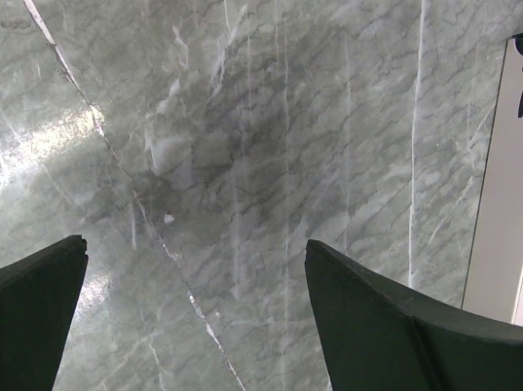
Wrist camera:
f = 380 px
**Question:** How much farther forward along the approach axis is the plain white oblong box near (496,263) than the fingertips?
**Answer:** 3.0 cm

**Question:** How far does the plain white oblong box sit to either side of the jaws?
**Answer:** Right by 16.8 cm

